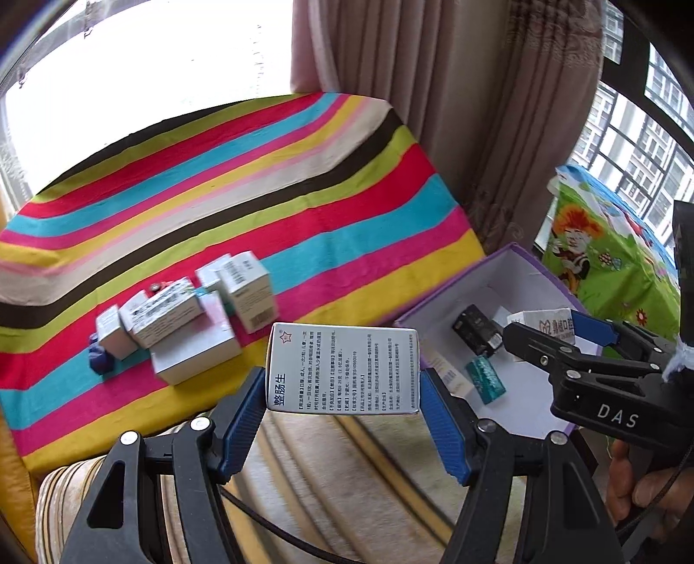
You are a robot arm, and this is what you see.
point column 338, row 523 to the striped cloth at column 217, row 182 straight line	55cm
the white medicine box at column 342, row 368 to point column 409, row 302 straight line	21cm
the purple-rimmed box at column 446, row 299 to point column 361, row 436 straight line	26cm
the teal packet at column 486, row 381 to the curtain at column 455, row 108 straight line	76cm
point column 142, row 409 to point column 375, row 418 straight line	23cm
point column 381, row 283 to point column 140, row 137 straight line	64cm
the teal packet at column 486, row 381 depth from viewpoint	32cm
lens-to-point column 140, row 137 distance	40cm
